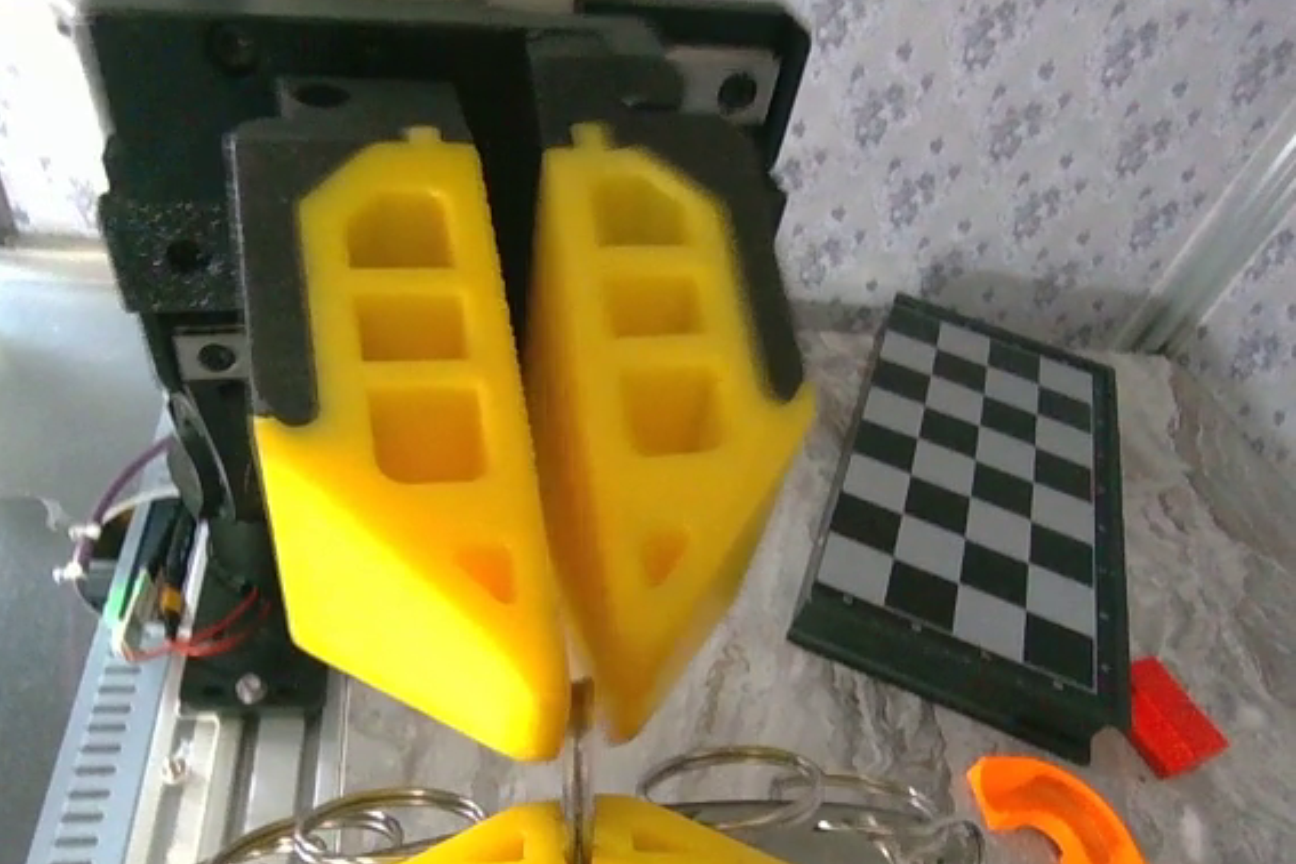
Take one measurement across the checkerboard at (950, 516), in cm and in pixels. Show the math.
True size ≈ 18.0 cm
Edges: (840, 483), (1120, 567)
Size in pixels = √((1120 − 840)² + (567 − 483)²) = 292 px
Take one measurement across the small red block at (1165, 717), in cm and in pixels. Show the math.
True size ≈ 3.9 cm
Edges: (1134, 744), (1188, 698)
Size in pixels = √((1188 − 1134)² + (744 − 698)²) = 71 px
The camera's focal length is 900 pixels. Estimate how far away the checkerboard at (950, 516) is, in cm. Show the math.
Depth = focal length × true size / size in pixels = 900 × 18.0 / 292 = 55.5 cm
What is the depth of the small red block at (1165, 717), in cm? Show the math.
Depth = focal length × true size / size in pixels = 900 × 3.9 / 71 = 49.4 cm
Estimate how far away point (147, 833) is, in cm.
40.0
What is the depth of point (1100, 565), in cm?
54.8
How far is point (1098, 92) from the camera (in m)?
0.678
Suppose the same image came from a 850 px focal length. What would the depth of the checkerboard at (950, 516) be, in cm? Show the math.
Depth = focal length × true size / size in pixels = 850 × 18.0 / 292 = 52.4 cm
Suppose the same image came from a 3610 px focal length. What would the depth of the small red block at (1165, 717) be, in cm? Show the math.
Depth = focal length × true size / size in pixels = 3610 × 3.9 / 71 = 198.3 cm
